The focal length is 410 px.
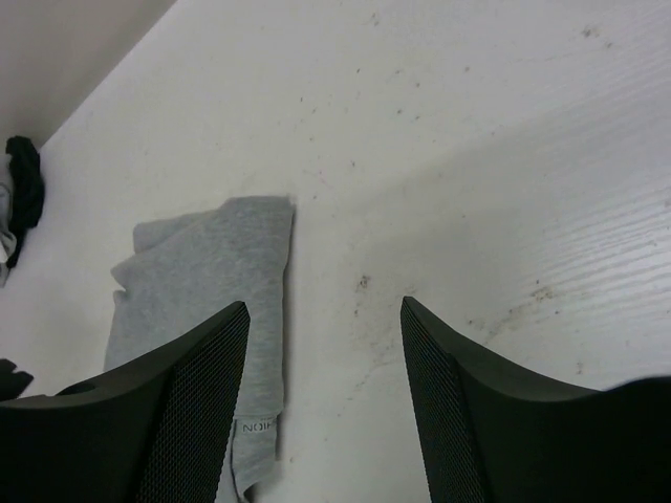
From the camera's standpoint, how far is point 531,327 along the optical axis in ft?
0.610

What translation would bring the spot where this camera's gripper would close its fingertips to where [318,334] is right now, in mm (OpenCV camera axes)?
(-7, 30, 108)

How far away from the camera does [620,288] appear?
16.9cm

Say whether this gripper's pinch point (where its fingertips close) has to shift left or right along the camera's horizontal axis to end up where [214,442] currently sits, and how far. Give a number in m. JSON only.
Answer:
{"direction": "left", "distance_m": 0.028}

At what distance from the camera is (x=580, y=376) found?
170mm

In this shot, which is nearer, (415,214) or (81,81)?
(415,214)

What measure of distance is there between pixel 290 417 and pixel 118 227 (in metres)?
0.325

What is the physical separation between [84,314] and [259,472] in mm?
331

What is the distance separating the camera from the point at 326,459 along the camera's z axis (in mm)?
234

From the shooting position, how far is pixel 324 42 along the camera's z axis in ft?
1.039

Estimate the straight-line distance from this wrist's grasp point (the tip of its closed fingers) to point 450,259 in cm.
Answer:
9.4

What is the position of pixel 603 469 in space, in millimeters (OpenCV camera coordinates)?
(27, 22, 41)

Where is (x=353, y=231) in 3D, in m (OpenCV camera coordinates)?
(0.010, -0.015, 0.258)

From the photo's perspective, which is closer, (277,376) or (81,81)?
(277,376)

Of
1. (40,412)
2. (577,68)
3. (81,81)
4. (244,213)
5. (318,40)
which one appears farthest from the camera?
(81,81)

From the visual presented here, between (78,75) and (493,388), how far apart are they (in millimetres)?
769

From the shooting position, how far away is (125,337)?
370mm

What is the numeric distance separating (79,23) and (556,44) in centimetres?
61.3

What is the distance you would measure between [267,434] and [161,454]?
7.37 inches

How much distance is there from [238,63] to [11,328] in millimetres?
539

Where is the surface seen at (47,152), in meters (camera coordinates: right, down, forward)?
(-0.488, -0.173, 0.687)

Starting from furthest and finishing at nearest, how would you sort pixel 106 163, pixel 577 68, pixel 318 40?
1. pixel 106 163
2. pixel 318 40
3. pixel 577 68

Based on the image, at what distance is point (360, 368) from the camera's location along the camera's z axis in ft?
0.768

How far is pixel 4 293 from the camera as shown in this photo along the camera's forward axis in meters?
0.663

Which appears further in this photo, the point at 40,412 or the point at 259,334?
the point at 259,334

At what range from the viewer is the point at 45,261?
1.907 feet

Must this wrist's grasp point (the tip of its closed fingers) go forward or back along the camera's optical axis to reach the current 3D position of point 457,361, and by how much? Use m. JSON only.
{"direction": "back", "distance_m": 0.061}
